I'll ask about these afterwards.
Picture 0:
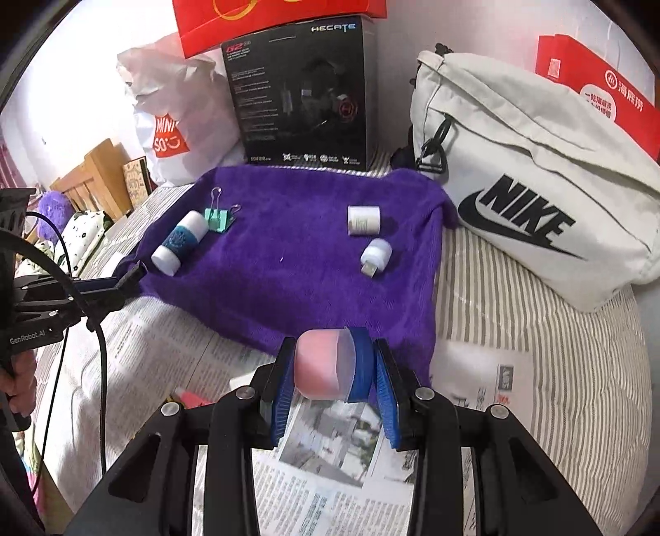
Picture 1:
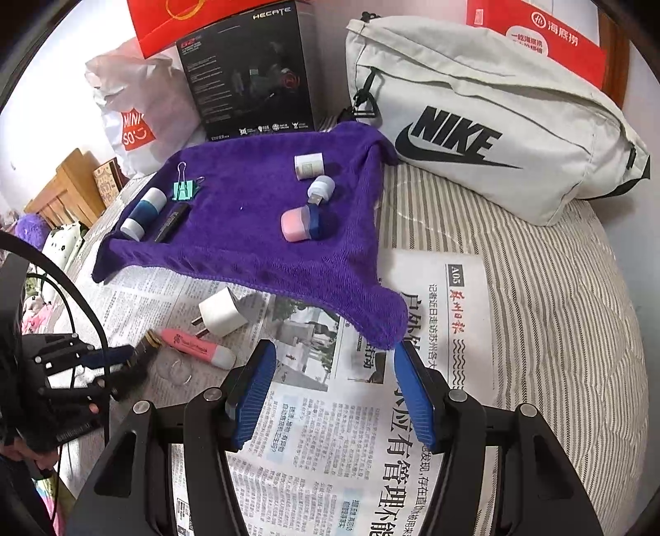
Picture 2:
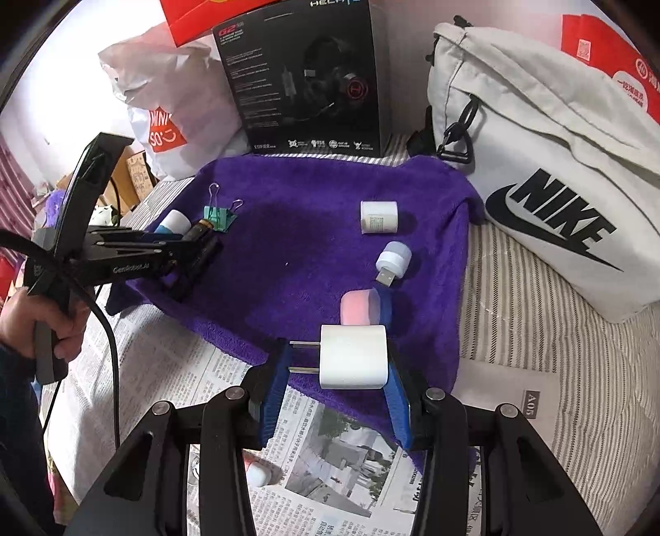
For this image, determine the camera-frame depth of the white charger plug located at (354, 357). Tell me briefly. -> 9.8 centimetres, roughly.
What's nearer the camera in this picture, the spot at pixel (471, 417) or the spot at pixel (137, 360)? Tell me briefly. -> The spot at pixel (471, 417) is closer to the camera.
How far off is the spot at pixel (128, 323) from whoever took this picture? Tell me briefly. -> 21.7 centimetres, roughly.
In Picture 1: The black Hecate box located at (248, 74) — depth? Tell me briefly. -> 27.3 centimetres, roughly.
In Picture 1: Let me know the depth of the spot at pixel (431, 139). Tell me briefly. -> The spot at pixel (431, 139) sits about 22.5 centimetres away.
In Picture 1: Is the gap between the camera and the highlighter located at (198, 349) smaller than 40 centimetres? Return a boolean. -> True
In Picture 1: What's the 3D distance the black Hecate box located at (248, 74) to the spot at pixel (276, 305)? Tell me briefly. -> About 35.0 centimetres apart.
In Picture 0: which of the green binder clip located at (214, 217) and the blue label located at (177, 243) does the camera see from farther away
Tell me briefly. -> That's the green binder clip.
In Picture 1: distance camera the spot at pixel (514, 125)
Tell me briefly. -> I'd estimate 15.9 centimetres.
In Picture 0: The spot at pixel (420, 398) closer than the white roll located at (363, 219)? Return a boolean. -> True
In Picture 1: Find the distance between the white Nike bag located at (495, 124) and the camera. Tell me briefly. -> I'd say 16.9 centimetres.
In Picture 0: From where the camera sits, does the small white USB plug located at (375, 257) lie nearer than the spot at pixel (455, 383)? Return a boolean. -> False
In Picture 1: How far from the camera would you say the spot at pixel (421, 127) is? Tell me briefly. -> 22.2 centimetres from the camera.
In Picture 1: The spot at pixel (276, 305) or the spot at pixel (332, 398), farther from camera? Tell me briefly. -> The spot at pixel (276, 305) sits farther back.
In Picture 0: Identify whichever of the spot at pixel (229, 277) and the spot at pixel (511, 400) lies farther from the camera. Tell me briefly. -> The spot at pixel (229, 277) is more distant.
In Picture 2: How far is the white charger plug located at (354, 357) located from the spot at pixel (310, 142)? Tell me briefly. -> ~31.8 centimetres
